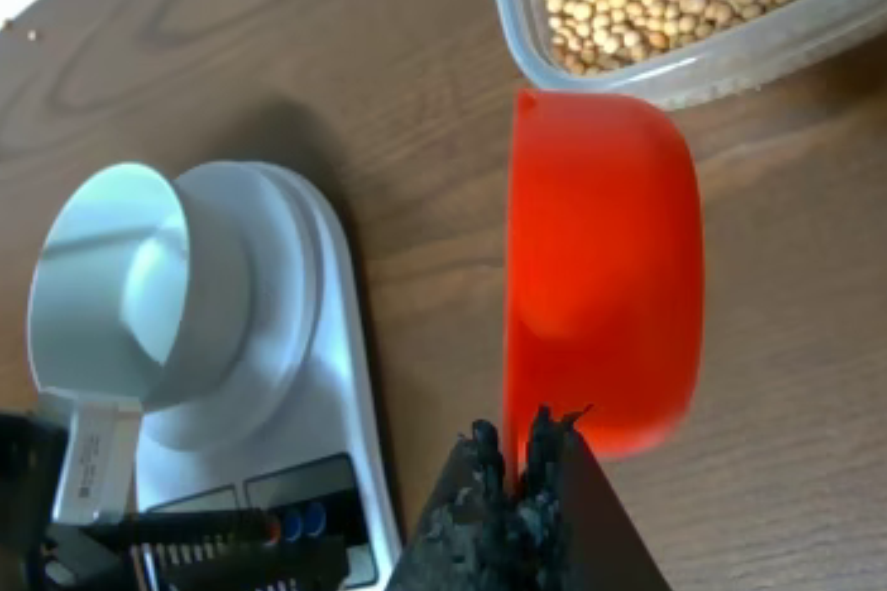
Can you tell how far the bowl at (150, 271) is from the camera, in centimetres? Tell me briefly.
Looking through the camera, the bowl at (150, 271) is about 41.4 cm away.
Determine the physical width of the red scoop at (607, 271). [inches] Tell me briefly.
The red scoop at (607, 271) is roughly 1.1 in across.
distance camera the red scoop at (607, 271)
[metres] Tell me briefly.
The red scoop at (607, 271) sits 0.111 m from the camera.
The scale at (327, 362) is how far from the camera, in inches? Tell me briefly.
From where the picture was taken, the scale at (327, 362) is about 14.5 in away.
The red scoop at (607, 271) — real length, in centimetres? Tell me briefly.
From one end to the other, the red scoop at (607, 271) is roughly 5.3 cm.
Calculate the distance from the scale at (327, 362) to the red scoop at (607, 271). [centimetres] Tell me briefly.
Going straight from the scale at (327, 362) to the red scoop at (607, 271) covers 27.8 cm.
